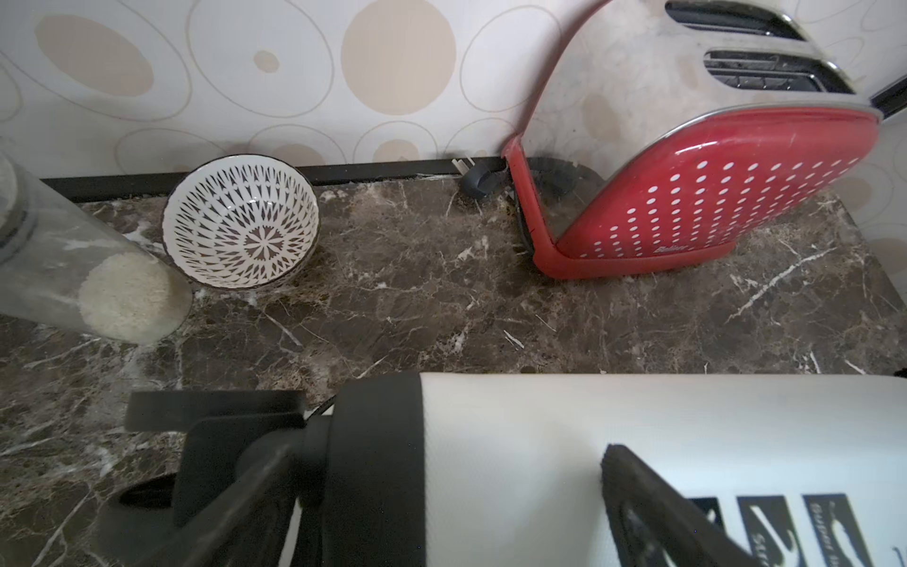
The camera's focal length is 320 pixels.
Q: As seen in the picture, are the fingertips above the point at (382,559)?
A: yes
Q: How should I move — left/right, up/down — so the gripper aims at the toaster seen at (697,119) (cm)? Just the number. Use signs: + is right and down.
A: 16.5, -8.4
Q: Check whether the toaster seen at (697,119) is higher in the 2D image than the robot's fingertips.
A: yes
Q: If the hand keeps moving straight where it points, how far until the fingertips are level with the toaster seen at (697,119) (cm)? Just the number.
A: 17.1
